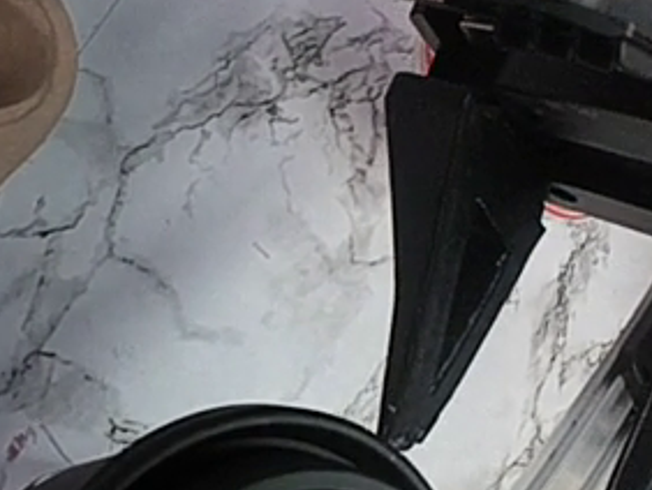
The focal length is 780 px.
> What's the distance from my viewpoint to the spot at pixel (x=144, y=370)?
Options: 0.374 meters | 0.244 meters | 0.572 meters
0.244 meters
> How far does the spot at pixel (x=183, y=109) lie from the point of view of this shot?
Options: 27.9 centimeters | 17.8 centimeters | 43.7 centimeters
27.9 centimeters
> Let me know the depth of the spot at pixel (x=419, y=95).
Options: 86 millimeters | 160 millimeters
160 millimeters
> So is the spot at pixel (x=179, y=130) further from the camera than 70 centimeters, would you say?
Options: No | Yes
No
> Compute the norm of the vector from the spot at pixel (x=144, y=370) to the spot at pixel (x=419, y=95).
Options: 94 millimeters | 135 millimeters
135 millimeters
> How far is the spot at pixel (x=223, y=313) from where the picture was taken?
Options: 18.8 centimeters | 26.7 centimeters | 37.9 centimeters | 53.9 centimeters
26.7 centimeters
